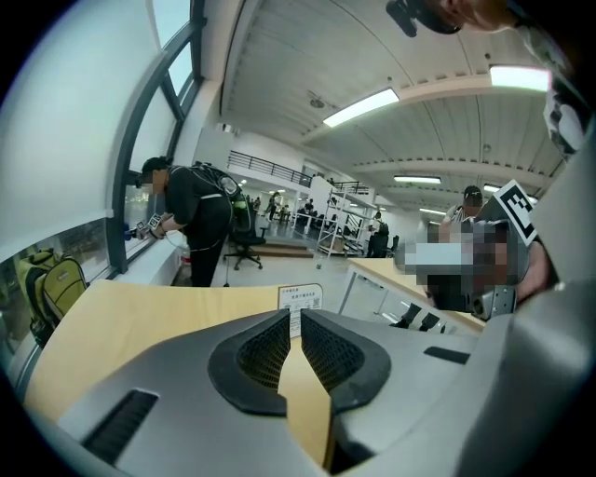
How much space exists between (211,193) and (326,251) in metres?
3.520

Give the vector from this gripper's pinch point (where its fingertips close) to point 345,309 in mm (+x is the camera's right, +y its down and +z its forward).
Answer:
(594, 756, 1501)

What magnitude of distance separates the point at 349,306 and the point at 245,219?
1.629 meters

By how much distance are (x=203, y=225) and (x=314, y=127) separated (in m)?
2.948

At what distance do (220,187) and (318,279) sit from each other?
1925 mm

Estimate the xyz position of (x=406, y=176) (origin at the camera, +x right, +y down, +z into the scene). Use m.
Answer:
(2.675, -1.661, 2.728)

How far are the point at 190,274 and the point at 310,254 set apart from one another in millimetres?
2473

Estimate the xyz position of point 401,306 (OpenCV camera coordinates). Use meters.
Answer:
(1.715, 1.002, 1.880)

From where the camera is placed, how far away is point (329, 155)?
3472 mm

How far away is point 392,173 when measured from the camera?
3289 millimetres

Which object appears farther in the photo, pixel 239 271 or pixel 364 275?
pixel 239 271

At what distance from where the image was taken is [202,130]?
1248 millimetres

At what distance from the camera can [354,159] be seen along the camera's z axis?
3.405 meters

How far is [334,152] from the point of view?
329.1cm

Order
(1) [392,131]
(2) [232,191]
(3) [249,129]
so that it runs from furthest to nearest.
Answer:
(3) [249,129] → (1) [392,131] → (2) [232,191]

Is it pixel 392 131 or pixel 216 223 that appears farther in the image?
pixel 392 131

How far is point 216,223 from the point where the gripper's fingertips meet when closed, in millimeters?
1047

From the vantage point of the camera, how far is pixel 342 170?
12.951 ft

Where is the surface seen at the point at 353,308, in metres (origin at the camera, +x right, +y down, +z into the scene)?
(0.735, 0.831, 1.661)

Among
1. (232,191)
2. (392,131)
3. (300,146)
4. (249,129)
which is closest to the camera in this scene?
(232,191)

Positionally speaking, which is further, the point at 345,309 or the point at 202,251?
the point at 345,309

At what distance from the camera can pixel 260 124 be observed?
2441 millimetres

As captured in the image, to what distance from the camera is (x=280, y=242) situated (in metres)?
3.349

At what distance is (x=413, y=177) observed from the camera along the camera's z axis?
2603 mm

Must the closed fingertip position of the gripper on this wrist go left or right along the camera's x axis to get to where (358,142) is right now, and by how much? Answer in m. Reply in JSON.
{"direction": "right", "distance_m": 1.333}

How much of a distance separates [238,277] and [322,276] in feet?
4.611

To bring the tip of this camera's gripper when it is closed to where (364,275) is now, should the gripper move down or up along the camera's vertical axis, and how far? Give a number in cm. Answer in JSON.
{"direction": "down", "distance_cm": 14.9}
